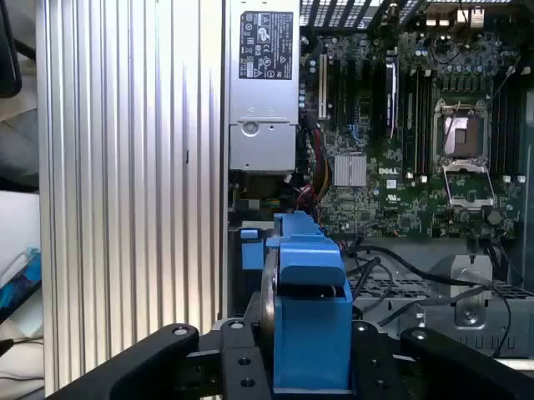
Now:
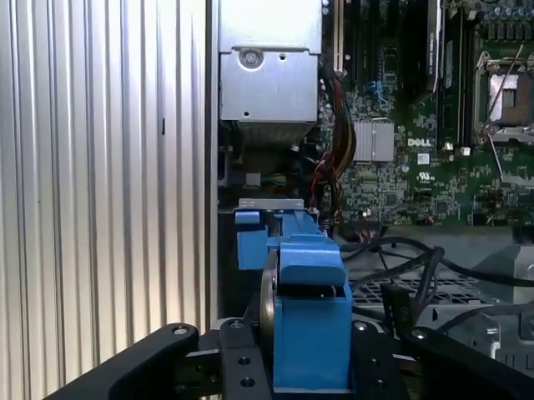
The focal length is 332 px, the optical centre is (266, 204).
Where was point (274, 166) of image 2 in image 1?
[271, 191]
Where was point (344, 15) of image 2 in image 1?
[327, 72]
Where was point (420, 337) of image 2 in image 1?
on the gripper
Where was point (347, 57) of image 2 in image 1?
[330, 105]
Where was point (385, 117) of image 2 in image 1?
[360, 151]
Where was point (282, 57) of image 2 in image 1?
[271, 127]
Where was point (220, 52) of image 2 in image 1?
[230, 124]
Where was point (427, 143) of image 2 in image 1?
[394, 172]
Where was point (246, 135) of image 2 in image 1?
[249, 173]
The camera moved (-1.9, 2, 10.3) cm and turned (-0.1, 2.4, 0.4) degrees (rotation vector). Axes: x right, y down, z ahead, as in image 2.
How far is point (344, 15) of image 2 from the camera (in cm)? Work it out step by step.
Same point in image 1: (327, 72)
Lens distortion: small
With the camera's turn undone = (327, 72) rotated by (0.1, -2.4, -0.4) degrees = (312, 72)
Disparity in y = 72 − 15 = 57 px
Pixels from centre = 72 − 204 = -132 px
Depth = (focal length × move down − pixels from centre × move ahead) / disparity = (332 × 2 − (-132) × 10.3) / 57 = (664 − (-1359.6)) / 57 = 2023.6 / 57 = 35.5 cm
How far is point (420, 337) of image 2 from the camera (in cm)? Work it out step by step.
Same point in image 1: it moves with the camera, so can't triangulate
Depth ≈ 11.4 cm
